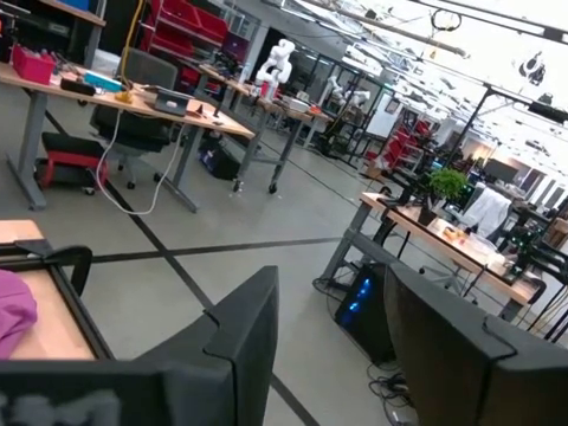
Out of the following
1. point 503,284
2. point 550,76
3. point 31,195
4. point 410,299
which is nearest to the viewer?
point 410,299

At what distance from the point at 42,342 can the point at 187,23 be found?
5503mm

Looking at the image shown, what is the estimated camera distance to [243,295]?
0.083m

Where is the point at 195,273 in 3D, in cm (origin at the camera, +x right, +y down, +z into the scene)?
(-57.2, 39.6, 249.7)

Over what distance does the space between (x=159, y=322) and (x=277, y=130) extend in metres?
4.826

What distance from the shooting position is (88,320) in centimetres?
69.9

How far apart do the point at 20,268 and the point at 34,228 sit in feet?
0.522

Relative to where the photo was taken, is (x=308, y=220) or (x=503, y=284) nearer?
(x=503, y=284)

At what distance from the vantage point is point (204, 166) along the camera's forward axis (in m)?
4.425

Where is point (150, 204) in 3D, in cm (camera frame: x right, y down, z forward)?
(-106.1, -7.1, 307.5)

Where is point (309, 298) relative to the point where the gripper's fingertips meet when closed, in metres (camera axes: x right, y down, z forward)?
(0.176, 0.616, 2.716)

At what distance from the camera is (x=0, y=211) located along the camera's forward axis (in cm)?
222.8

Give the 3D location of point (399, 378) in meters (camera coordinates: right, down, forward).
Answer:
(0.719, 1.029, 2.347)

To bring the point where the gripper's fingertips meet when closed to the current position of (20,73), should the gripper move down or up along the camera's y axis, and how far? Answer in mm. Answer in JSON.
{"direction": "up", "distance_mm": 751}

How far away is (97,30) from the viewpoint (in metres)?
4.338

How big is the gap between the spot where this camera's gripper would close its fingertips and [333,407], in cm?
210.4

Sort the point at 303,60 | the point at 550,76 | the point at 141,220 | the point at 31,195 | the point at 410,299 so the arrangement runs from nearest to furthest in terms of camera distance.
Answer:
the point at 410,299 → the point at 31,195 → the point at 141,220 → the point at 550,76 → the point at 303,60

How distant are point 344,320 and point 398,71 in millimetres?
3900

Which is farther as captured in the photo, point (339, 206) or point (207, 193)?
point (339, 206)

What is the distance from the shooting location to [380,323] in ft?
8.111

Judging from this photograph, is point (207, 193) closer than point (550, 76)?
Yes

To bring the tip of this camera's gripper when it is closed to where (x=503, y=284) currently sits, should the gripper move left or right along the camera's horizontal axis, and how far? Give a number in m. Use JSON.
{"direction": "right", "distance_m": 1.245}

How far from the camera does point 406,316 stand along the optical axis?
8.7 centimetres

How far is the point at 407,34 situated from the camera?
5083mm

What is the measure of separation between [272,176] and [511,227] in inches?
109.54

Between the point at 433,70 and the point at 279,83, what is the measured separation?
93.49 inches

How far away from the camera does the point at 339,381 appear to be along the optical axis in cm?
214.5
